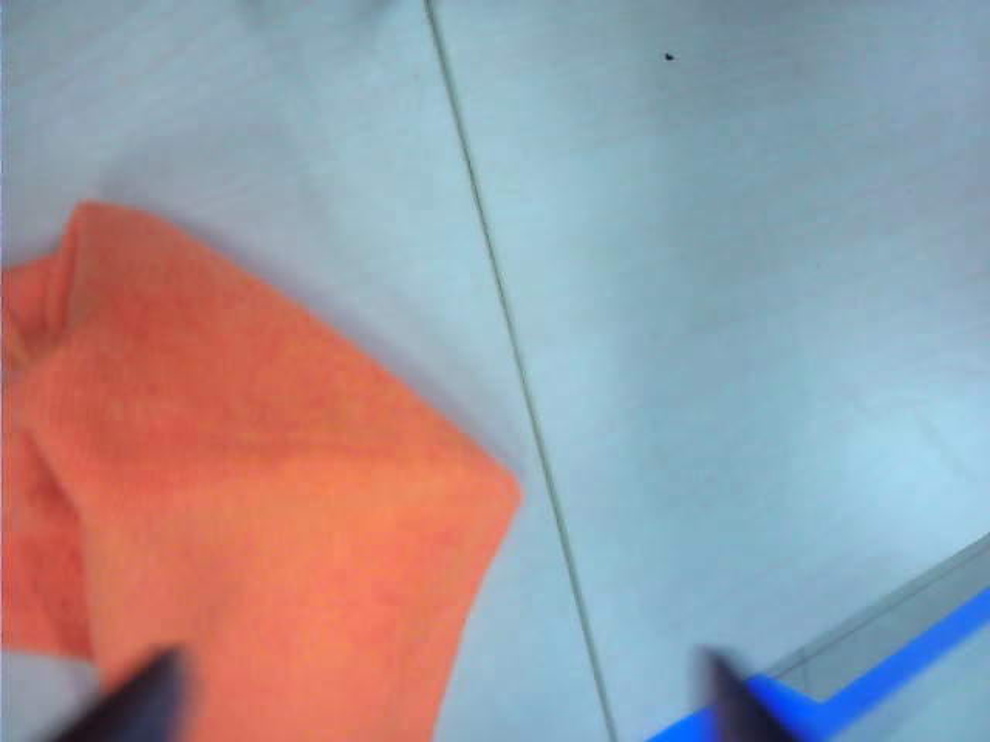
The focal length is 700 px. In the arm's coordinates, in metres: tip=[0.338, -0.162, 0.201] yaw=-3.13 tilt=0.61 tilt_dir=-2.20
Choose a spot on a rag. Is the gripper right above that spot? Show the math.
Rag: pixel (234, 512)
Where the gripper would land: (303, 468)
Offset right in the picture ≈ -0.022 m
Offset up in the picture ≈ -0.014 m
Picture right, in the arm's axes = (cos(yaw), sin(yaw)) = (cos(-3.13), sin(-3.13)) = (-1.000, -0.012)
Picture up, in the arm's axes = (-sin(yaw), cos(yaw)) = (0.012, -1.000)
Move = offset right × picture right + offset up × picture up = -0.022 × (-1.000, -0.012) + (-0.014) × (0.012, -1.000) = (0.022, 0.014) m
Target = tip + move = (0.338, -0.162) + (0.022, 0.014) = (0.360, -0.148) m
Distance to move = √(0.022² + 0.014²) = 0.026 m
Lined up (within 0.02 m)? 0.026 ≥ 0.02, so no
